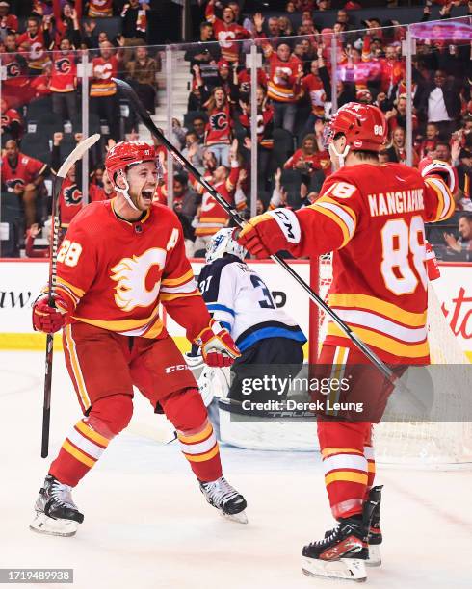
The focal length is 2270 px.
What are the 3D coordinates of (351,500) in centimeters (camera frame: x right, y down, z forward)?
(29, 52, 575)

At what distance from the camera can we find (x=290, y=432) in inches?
367

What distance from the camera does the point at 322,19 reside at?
64.6ft

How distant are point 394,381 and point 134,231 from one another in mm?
1199

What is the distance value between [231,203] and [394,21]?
4817 mm

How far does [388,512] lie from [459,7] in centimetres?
1157

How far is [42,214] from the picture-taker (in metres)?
16.1

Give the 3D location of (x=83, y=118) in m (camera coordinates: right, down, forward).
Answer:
(-1.07, -1.23, 15.95)

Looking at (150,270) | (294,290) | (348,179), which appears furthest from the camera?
(294,290)

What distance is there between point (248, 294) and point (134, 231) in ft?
8.47

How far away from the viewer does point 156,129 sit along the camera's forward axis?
7316mm

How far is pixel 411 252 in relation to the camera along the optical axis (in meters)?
5.95

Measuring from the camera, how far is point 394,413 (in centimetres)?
877

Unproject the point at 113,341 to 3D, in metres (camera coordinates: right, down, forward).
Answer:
(-0.37, 0.14, 6.86)

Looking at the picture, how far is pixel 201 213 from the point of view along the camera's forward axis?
50.0ft

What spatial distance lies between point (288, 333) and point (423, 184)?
3.37 metres

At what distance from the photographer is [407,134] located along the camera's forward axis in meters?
14.1

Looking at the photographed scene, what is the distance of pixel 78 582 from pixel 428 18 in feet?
45.3

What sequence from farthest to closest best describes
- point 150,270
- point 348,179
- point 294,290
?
point 294,290 → point 150,270 → point 348,179

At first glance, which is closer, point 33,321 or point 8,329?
point 33,321

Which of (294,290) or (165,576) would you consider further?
(294,290)

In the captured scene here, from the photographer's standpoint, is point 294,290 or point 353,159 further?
point 294,290

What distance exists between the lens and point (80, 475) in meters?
6.75
